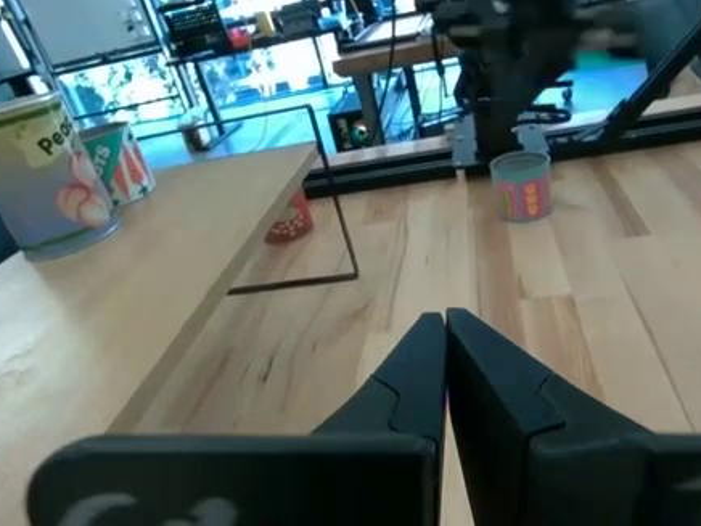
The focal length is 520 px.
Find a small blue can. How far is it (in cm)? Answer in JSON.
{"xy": [523, 189], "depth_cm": 55.4}
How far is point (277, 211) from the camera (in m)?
0.363
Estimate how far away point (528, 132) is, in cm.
69.8
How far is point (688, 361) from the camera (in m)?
0.352
